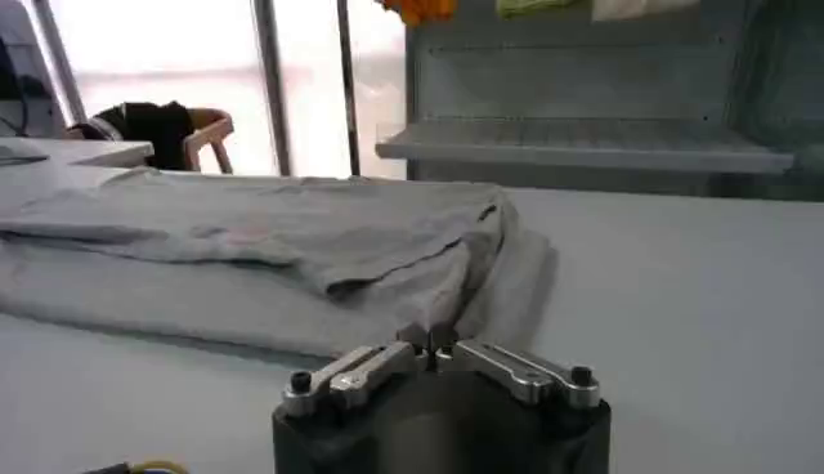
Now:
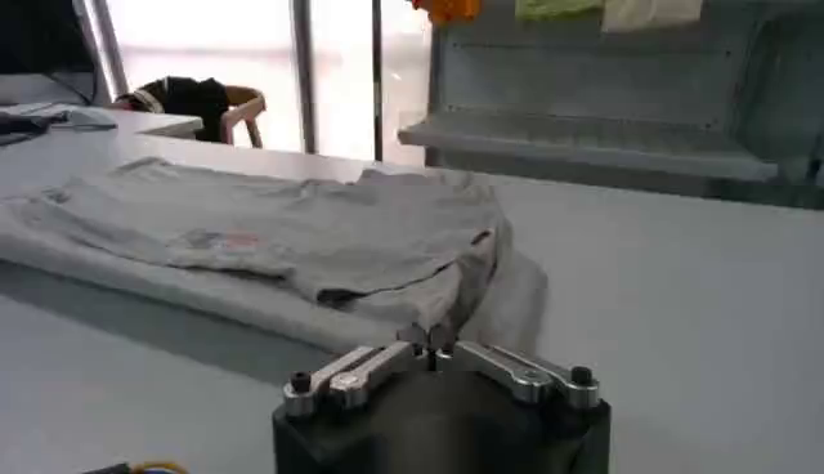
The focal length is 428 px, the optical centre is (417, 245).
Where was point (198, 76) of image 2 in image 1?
[159, 100]
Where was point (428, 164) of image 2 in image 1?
[410, 177]
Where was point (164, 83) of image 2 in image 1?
[121, 109]
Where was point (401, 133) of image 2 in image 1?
[379, 146]
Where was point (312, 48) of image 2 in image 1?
[280, 65]
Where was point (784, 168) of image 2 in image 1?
[801, 158]
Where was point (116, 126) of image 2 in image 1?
[47, 158]
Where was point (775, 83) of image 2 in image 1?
[778, 68]
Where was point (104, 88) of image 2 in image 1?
[60, 118]
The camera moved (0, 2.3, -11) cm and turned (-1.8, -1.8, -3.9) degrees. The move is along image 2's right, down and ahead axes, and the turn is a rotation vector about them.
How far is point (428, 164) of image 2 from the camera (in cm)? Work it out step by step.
Same point in image 1: (410, 177)
Lens distortion: small
Corrected for the turn = (410, 177) rotated by (1.8, 1.8, 3.9) degrees = (429, 163)
Disparity in x = 429 - 428 = 1 px, too small to triangulate
Depth by eye: about 157.0 cm
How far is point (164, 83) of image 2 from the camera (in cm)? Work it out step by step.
Same point in image 1: (121, 109)
Lens distortion: small
Corrected for the turn = (121, 109) rotated by (1.8, 1.8, 3.9) degrees = (148, 78)
Disparity in x = 148 - 164 = -16 px
Pixels from centre = 148 - 417 = -269 px
Depth = (focal length * move right - pixels from centre * move ahead) / disparity = (428 * 0 - (-269) * (-11)) / (-16) = (0 - 2959) / (-16) = -2959 / (-16) = 184.9 cm
